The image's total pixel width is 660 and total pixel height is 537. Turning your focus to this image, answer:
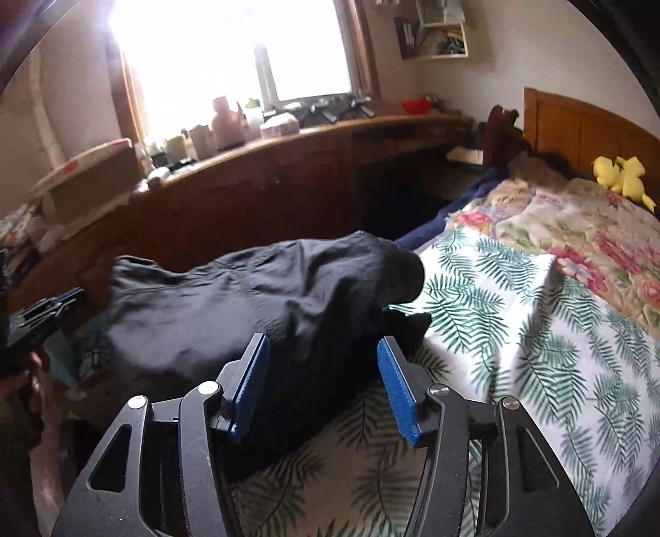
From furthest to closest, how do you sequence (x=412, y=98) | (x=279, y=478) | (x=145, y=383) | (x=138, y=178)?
(x=412, y=98) → (x=138, y=178) → (x=279, y=478) → (x=145, y=383)

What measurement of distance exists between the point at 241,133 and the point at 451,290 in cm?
98.1

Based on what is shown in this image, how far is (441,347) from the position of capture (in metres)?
0.321

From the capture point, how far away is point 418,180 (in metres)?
1.217

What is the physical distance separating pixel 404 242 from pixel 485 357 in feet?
1.151

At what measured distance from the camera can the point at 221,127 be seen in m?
0.842

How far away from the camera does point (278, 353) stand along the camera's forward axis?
21.7 cm

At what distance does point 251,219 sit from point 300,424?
2.338ft

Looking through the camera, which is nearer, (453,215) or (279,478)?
(279,478)

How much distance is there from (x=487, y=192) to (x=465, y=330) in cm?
69.9

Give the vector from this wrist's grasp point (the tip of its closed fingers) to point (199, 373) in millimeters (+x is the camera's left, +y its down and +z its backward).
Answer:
(104, 46, -55)

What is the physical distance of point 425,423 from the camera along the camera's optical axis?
0.065m

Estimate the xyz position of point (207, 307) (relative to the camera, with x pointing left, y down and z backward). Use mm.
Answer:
(123, 35, -253)

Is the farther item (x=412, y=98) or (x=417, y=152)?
(x=412, y=98)

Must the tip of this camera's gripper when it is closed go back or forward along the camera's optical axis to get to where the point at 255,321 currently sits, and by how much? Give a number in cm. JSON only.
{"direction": "forward", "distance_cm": 10.2}

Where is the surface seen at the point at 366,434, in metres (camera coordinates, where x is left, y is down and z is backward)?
(-0.050, 0.181, -0.244)

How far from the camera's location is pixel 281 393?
22.9cm

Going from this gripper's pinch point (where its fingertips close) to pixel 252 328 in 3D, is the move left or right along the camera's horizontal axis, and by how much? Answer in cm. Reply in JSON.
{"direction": "left", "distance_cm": 6.5}

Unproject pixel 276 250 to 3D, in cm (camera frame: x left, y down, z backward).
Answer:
(6.3, -3.3, -35.0)

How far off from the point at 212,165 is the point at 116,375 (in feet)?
2.248

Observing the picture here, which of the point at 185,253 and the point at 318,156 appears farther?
the point at 318,156

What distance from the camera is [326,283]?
252 millimetres

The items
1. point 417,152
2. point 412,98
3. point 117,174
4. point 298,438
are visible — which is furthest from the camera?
point 412,98

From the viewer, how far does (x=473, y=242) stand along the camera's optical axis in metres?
0.528

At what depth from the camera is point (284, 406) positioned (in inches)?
9.26

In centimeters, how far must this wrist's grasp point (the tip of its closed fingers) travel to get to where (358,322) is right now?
12.9

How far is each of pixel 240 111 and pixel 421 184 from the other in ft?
3.039
